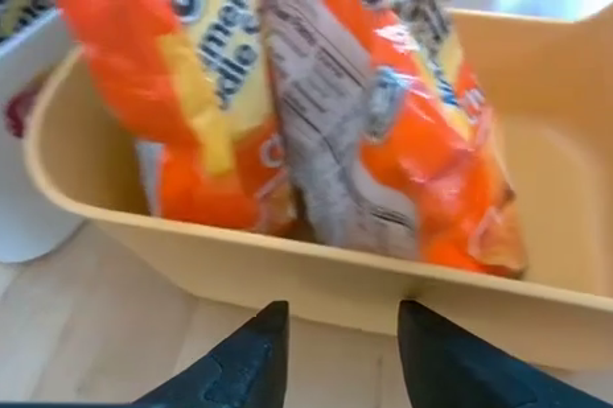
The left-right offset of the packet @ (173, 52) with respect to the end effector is 3.3cm left.
